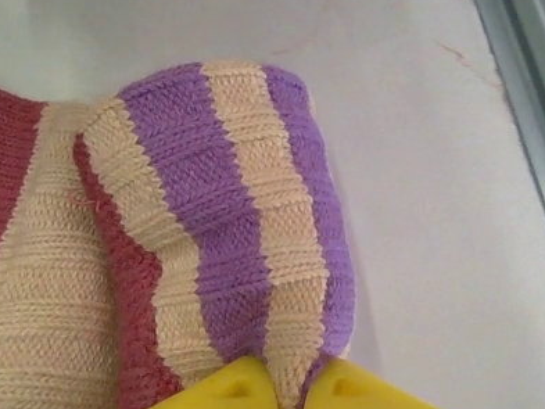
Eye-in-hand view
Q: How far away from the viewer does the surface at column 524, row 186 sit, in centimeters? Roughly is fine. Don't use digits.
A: seventeen centimetres
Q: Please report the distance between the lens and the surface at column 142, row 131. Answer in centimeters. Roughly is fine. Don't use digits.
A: nine centimetres
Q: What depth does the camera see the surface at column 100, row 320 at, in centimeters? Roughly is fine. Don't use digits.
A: ten centimetres
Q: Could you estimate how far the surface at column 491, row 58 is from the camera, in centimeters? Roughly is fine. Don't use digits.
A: eighteen centimetres
